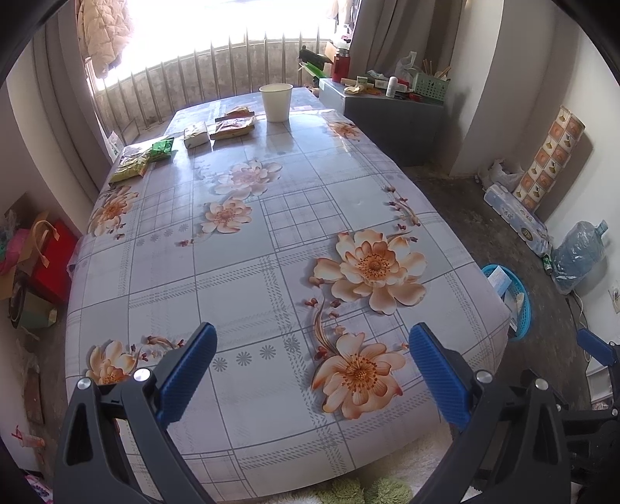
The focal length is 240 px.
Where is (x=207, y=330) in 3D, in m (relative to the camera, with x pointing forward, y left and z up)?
(0.099, 0.047, -0.032)

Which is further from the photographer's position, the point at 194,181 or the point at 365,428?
the point at 194,181

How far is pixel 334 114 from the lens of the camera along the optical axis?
0.514 meters

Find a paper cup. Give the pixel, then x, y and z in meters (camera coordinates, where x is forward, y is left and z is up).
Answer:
(276, 101), at (0.429, 0.073, 0.345)

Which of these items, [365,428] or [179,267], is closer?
[365,428]

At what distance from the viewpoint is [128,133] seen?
4.412 feet

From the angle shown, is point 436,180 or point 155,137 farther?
point 155,137

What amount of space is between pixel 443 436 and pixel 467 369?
201 millimetres

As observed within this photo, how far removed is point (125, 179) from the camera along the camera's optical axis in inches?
14.76

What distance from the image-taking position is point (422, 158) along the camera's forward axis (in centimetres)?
114.2

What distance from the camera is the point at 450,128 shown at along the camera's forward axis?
100.8cm

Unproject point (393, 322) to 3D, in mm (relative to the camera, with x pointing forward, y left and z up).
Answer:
(229, -85, -63)

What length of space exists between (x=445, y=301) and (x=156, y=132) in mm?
2236

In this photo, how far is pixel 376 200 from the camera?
0.327 m

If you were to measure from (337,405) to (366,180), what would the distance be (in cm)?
31.3

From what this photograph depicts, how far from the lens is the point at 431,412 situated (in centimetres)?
17.7

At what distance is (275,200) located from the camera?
0.326 m

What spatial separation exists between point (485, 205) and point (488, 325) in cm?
121.9
